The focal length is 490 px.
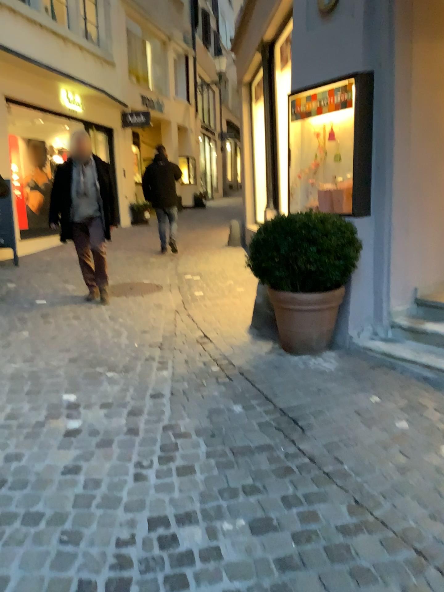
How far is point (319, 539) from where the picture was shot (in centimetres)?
173

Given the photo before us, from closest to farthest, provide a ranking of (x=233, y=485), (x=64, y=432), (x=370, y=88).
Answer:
(x=233, y=485)
(x=64, y=432)
(x=370, y=88)

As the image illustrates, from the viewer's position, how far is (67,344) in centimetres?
385

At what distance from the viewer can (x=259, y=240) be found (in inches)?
130

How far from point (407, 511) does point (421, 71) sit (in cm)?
307

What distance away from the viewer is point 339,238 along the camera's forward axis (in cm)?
330

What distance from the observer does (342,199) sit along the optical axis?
3.70 m

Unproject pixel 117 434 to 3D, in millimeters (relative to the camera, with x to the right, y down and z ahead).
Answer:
(-519, 732, 2475)

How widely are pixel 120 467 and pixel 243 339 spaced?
1.86 metres

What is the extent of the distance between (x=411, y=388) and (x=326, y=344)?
77 cm

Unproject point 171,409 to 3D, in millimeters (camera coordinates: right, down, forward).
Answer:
(-280, 672, 2754)

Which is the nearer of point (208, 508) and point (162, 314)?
point (208, 508)

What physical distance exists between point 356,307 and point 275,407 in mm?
1265

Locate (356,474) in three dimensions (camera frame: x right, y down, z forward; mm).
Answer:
(584, 798, 2125)

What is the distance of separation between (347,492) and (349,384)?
1106mm

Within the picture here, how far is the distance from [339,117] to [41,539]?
3.28 m

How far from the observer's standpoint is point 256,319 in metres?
4.25

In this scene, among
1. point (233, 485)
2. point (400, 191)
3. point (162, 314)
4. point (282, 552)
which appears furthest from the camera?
point (162, 314)

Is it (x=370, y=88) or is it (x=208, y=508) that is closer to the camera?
(x=208, y=508)

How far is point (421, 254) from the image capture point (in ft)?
12.2

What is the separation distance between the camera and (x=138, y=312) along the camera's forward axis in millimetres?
4777

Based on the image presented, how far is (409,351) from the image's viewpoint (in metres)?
3.36

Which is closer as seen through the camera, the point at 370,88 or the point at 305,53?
the point at 370,88
